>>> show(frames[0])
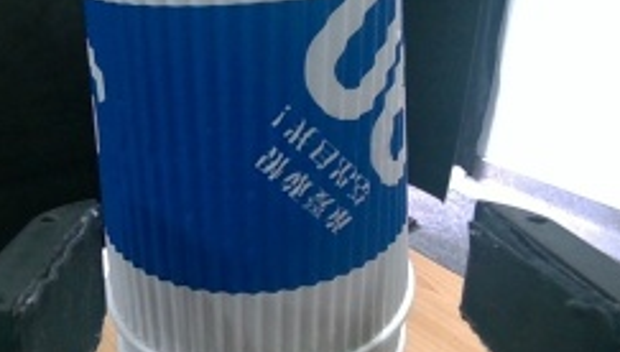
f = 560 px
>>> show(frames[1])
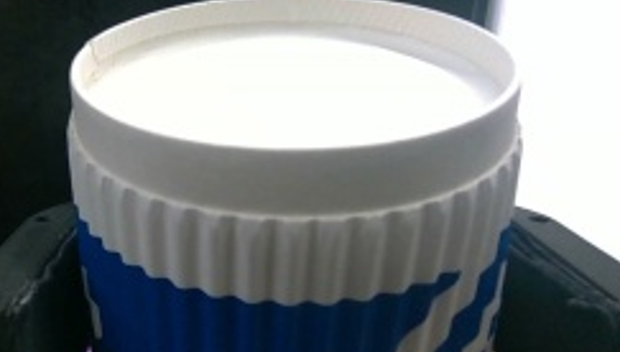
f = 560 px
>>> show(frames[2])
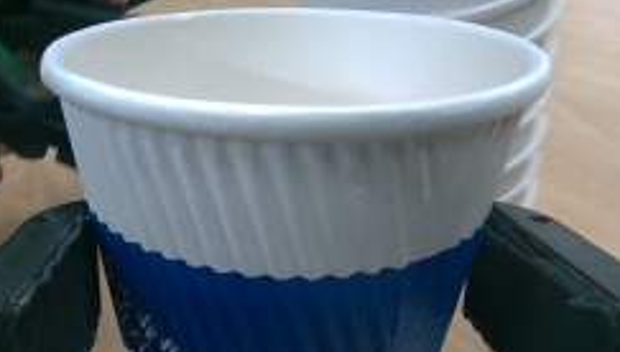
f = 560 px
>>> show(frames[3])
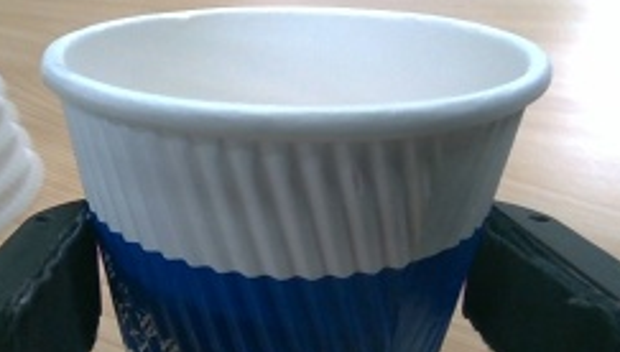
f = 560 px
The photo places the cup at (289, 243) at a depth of 6.5 centimeters.
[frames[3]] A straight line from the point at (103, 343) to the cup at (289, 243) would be 13.4 centimeters long.
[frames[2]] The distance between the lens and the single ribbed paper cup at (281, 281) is 6.7 centimeters.
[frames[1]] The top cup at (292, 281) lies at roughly 6.2 centimeters from the camera.
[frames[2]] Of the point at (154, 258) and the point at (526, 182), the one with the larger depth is the point at (526, 182).
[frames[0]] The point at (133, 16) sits 9.0 centimeters from the camera.
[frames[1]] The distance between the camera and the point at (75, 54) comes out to 111.5 centimeters.
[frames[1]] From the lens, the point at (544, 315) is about 8.5 centimeters away.
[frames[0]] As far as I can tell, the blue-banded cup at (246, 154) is 9.5 centimeters from the camera.
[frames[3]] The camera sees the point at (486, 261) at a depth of 9.3 centimeters.
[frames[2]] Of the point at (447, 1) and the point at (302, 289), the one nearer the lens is the point at (302, 289).
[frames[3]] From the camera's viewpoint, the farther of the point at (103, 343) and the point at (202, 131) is the point at (103, 343).
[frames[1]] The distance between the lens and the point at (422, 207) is 6.4 centimeters.
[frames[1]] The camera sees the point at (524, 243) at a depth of 9.3 centimeters.
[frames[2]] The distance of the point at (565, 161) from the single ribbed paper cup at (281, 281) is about 22.6 centimeters.
